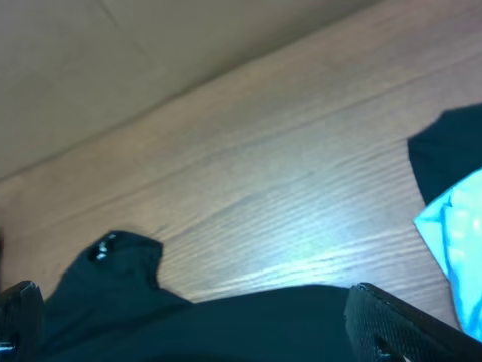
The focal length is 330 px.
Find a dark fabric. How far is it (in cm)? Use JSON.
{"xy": [472, 134], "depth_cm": 43.2}
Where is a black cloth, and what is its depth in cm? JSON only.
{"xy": [117, 320], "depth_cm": 54.1}
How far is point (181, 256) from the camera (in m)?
0.54
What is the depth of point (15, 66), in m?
0.49
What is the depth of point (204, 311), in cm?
49.2
